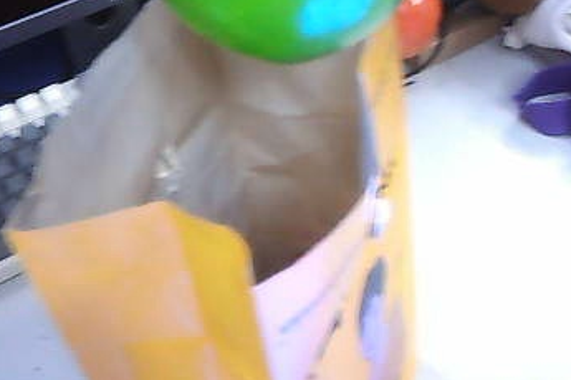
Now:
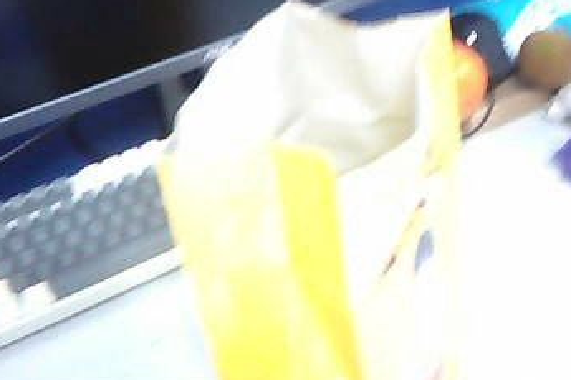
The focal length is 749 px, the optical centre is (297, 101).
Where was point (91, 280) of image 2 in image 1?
out of view
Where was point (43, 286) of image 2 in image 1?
out of view
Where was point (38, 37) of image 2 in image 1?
out of view
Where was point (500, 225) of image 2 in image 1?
[456, 177]
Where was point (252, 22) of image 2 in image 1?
out of view
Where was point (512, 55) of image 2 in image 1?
out of view
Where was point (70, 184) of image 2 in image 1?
out of view
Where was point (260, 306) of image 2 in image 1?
out of view
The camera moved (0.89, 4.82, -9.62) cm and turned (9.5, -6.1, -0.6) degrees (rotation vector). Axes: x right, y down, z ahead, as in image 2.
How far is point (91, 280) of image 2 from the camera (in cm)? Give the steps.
In image 1: out of view, so can't triangulate
Depth: about 61.3 cm
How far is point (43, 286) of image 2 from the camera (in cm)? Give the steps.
In image 1: out of view, so can't triangulate
Depth: about 61.0 cm
